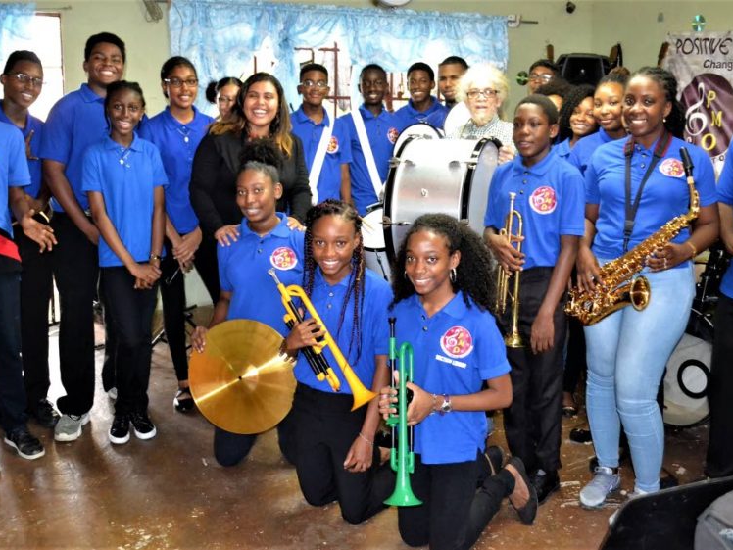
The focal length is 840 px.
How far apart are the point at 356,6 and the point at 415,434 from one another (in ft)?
20.5

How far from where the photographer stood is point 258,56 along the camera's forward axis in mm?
7965

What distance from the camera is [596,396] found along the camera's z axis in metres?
3.85

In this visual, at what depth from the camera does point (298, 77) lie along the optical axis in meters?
8.18

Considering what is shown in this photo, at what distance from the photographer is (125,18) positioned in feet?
25.8

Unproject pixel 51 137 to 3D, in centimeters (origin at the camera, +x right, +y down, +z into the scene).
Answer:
(-170, -74, 455)

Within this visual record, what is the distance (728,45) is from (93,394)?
589cm

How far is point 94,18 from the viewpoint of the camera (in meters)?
7.78

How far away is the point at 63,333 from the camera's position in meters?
4.64

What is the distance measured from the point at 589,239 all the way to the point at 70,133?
2.79 meters

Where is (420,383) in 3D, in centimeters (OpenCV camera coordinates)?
(21, 43, 331)

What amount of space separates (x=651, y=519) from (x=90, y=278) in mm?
3550

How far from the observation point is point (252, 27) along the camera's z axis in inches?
311

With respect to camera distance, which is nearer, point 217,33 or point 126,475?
point 126,475

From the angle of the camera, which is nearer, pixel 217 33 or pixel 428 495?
pixel 428 495

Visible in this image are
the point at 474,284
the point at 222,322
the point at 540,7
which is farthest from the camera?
the point at 540,7

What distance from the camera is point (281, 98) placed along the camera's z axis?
15.0 feet

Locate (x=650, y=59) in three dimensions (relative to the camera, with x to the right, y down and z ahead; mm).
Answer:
(2930, -2226, 8688)

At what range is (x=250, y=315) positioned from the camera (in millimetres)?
3971

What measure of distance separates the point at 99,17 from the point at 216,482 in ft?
17.3

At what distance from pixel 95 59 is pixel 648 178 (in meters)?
3.04

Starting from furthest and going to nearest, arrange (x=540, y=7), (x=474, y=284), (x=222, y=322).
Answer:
(x=540, y=7) > (x=222, y=322) > (x=474, y=284)
